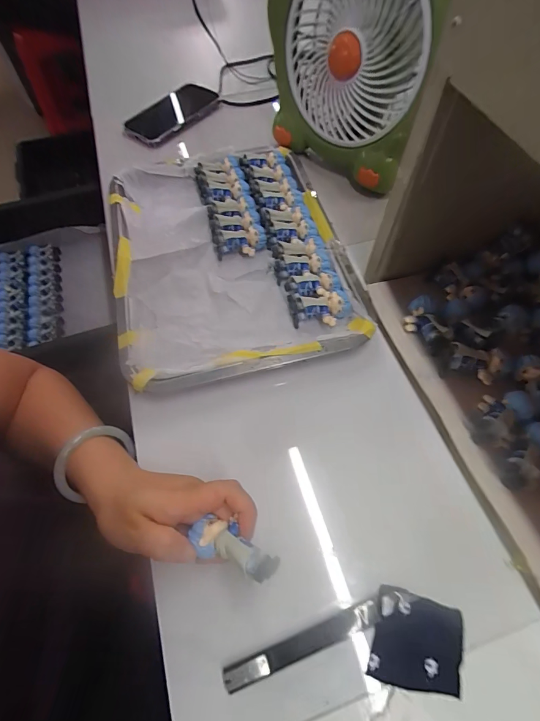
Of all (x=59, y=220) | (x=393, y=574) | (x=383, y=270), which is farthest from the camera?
(x=59, y=220)

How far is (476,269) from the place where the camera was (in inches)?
14.92

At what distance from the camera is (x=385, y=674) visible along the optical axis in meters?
0.248

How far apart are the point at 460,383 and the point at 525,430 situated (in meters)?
0.061

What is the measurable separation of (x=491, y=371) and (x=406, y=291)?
12.4 cm

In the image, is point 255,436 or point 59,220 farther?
point 59,220

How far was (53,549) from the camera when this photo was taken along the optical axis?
401 millimetres

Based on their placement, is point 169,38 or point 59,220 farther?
point 59,220

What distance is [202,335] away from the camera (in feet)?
1.221

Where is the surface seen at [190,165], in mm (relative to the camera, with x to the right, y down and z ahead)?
(-105, -255, 469)

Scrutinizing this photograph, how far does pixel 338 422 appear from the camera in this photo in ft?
1.142

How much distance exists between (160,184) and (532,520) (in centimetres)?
54.1

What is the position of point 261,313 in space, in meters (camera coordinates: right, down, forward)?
(-0.010, -0.051, 0.391)

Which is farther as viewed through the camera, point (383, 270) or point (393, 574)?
point (383, 270)

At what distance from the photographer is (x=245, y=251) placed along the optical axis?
42.0cm

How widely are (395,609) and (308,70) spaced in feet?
1.921

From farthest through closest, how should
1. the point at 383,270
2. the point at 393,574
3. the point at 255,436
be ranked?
the point at 383,270 → the point at 255,436 → the point at 393,574

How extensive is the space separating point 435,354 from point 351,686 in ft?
0.893

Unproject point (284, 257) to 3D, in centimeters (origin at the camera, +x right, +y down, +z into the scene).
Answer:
(1.6, -11.6, 40.0)

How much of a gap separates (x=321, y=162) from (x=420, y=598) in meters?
0.523

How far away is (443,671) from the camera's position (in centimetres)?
25.0

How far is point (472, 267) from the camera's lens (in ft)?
1.243

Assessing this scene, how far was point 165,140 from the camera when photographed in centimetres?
51.0
